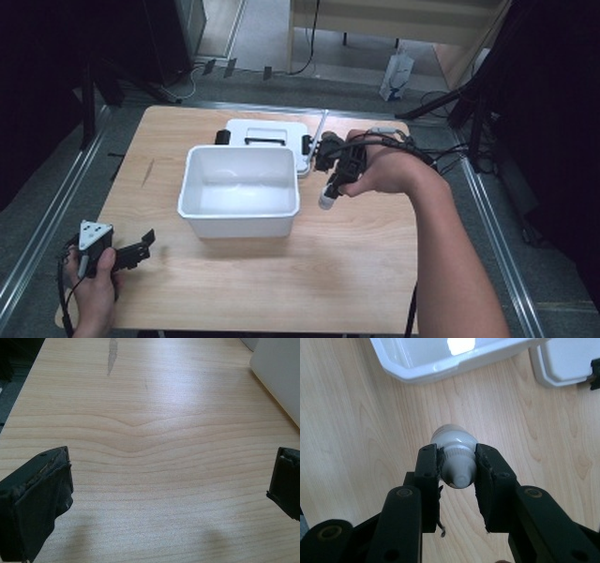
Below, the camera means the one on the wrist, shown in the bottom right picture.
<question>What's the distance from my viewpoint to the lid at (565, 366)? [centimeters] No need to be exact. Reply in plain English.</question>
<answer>The lid at (565, 366) has a depth from the camera of 25 cm.</answer>
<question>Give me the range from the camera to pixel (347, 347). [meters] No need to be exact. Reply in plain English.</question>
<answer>Along the camera's viewing axis, pixel (347, 347) is 0.25 m out.</answer>
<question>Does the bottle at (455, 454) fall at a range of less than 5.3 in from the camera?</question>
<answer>Yep</answer>
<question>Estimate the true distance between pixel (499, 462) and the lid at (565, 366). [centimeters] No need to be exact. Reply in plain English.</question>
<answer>Taking depth into account, pixel (499, 462) and the lid at (565, 366) are 23 cm apart.</answer>
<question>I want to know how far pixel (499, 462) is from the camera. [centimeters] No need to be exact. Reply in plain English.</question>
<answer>The distance between the lens and pixel (499, 462) is 9 cm.</answer>
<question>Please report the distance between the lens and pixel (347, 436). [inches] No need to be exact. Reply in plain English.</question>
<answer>From where the picture was taken, pixel (347, 436) is about 10 in away.</answer>
